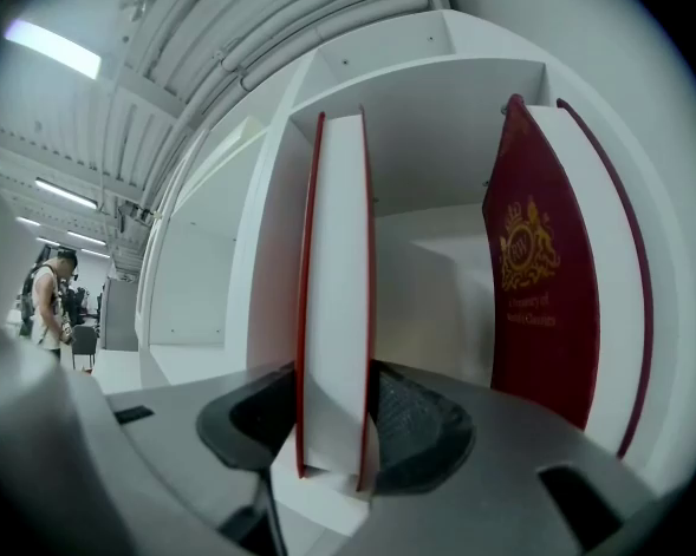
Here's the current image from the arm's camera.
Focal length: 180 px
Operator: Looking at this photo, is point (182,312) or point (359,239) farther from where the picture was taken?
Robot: point (182,312)
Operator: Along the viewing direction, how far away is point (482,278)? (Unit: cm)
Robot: 25.0
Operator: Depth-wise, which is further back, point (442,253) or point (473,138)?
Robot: point (442,253)
